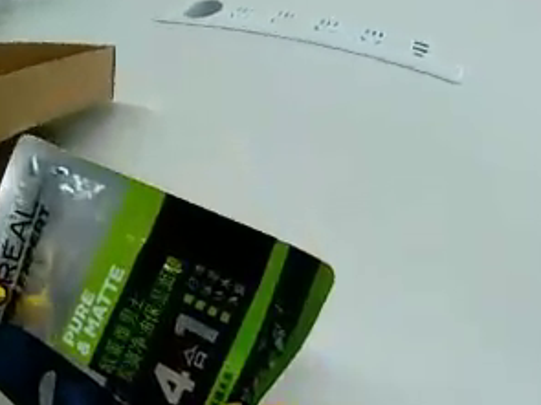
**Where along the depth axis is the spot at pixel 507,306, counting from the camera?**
165 mm

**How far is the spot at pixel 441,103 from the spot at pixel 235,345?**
221 mm

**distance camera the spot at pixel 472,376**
148 mm

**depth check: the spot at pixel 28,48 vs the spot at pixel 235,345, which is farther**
the spot at pixel 28,48

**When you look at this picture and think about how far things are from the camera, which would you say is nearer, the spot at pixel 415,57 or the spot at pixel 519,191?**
the spot at pixel 519,191

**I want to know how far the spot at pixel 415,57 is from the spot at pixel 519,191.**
142 mm

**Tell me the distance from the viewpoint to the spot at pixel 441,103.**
253 mm

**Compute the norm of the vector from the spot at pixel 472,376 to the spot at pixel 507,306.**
42 mm

